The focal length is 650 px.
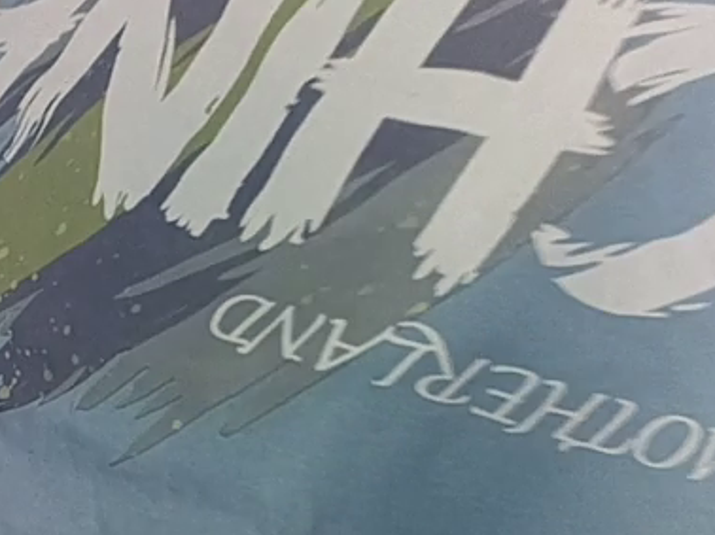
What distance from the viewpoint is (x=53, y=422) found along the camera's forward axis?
192 millimetres

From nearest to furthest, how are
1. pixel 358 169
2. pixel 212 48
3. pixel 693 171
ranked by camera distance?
pixel 693 171 → pixel 358 169 → pixel 212 48

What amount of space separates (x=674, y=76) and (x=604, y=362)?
0.263 feet

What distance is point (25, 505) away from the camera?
190 millimetres

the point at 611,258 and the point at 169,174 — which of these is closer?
the point at 611,258

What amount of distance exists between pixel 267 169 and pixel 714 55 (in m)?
0.133

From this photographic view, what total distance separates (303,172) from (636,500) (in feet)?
0.411

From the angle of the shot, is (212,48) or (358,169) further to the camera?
(212,48)

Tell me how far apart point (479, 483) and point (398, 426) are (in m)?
0.026

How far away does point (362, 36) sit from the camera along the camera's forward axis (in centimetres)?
18.6

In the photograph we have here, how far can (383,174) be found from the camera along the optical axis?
6.97 inches

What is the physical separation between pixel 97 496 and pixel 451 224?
134 mm

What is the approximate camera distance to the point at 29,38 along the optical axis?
225mm

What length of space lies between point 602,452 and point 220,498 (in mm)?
104

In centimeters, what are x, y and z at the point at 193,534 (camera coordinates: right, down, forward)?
(-4.7, 7.7, 17.3)

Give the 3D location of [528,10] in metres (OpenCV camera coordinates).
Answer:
(0.050, -0.074, 0.174)

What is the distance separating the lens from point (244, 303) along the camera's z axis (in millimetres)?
181

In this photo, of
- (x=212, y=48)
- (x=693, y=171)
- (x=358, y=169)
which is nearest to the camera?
(x=693, y=171)

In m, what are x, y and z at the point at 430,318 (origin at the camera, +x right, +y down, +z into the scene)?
(0.019, 0.013, 0.167)

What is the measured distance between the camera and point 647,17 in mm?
165

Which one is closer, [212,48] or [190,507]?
[190,507]

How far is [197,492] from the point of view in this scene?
6.88 inches

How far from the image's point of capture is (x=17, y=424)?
19.6 centimetres
